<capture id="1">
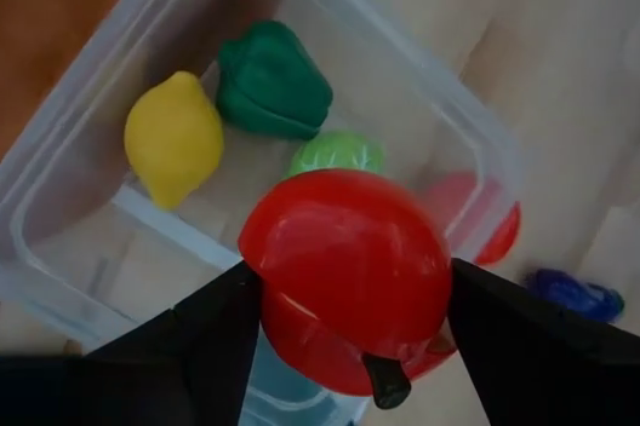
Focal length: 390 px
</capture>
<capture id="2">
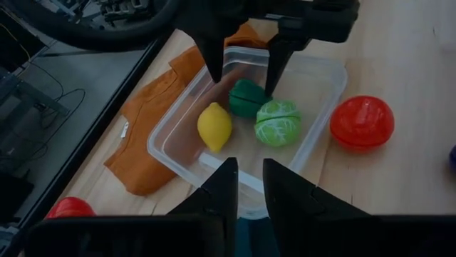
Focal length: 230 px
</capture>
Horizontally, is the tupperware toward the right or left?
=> right
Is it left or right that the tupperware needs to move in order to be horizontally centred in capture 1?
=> right
